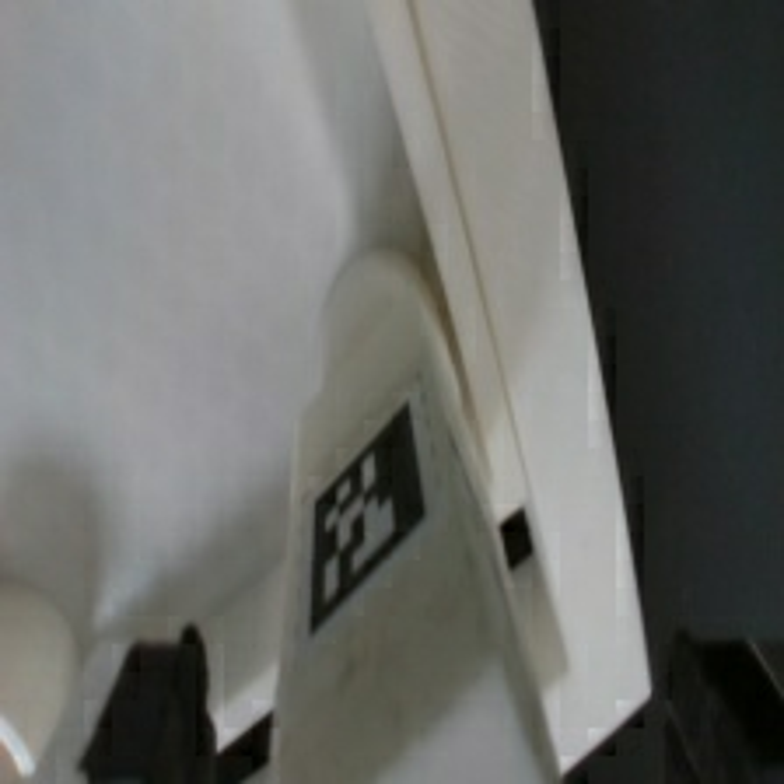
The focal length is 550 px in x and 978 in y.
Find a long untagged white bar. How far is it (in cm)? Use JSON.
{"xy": [467, 78], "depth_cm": 11.2}
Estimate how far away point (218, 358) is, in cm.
14.8
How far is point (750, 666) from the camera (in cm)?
7.6
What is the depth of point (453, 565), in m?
0.072
